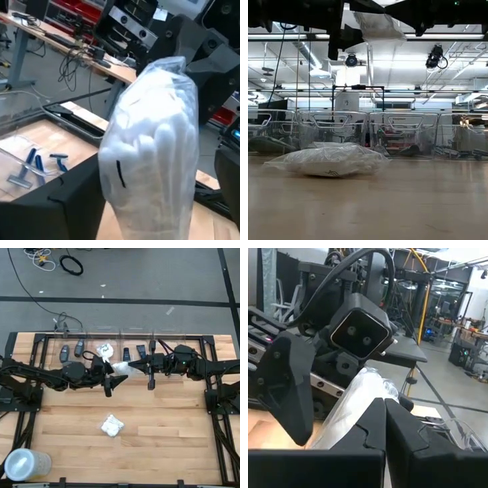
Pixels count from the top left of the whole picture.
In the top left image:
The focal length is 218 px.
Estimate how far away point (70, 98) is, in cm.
293.7
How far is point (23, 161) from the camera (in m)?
0.438
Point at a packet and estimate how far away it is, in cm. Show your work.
Position in the image: (153, 161)
Edge pixels: (99, 149), (198, 149)
Span in pixels = 198 − 99 = 99 px
Actual span ≈ 3.5 cm
Distance from the camera = focal length × actual span / span in pixels = 218 × 3.5 / 99 = 7.7 cm
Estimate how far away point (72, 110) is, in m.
0.721
